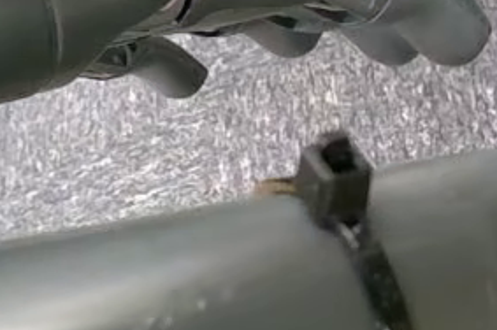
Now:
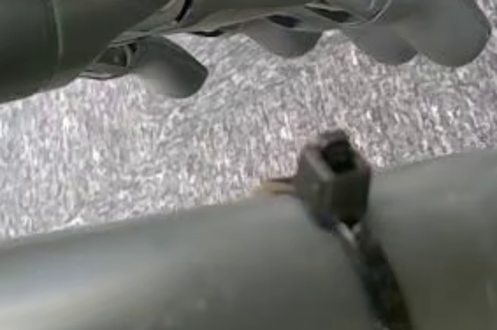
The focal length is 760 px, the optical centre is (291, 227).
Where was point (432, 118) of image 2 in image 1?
[487, 100]
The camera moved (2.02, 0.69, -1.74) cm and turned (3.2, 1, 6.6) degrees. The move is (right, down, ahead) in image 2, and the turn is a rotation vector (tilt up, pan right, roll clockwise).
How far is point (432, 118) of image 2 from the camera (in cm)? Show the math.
Same point in image 1: (487, 100)
Lens distortion: small
Corrected for the turn = (487, 100) rotated by (-3.2, -1, -6.6) degrees = (458, 123)
Parallax in x = 458 - 432 = 26 px
Pixels from centre = 458 - 291 = 167 px
Depth = (focal length * move right - pixels from centre * move ahead) / parallax = (760 * 2.02 - 167 * (-1.74)) / 26 = (1535.2 - (-290.58)) / 26 = 1825.78 / 26 = 70.2 cm
